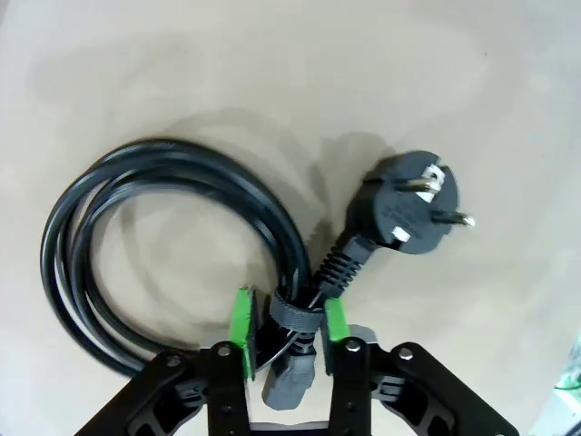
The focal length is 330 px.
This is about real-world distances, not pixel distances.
Operator: Please estimate how far the point at (160,150) lies from the point at (70,168).
Robot: 0.05 meters or so.
Operator: how far away is the point at (428,129) from the camera in this shot
Robot: About 0.13 meters.
Operator: Would you say the point at (572,260) is behind the point at (160,150), depth-wise, from the camera's view? Reply YES or NO.
Robot: YES
Operator: farther from camera: the point at (70,168) or the point at (396,408)?
Robot: The point at (70,168) sits farther back.
Operator: Give me the range from the camera to the point at (422,126).
Robot: That's 0.13 meters.
